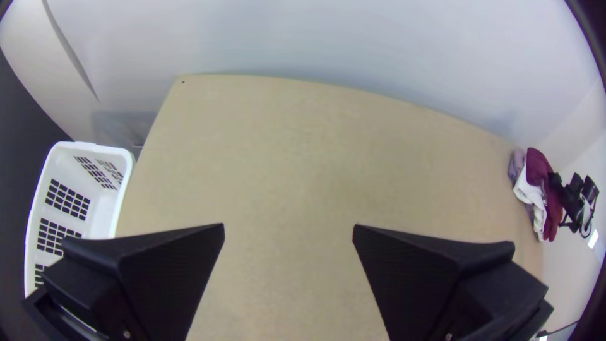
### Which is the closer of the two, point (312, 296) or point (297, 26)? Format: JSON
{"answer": "point (312, 296)"}

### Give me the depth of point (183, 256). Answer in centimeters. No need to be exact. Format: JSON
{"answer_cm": 7}

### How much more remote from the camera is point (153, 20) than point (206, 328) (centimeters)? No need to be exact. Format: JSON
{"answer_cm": 6}

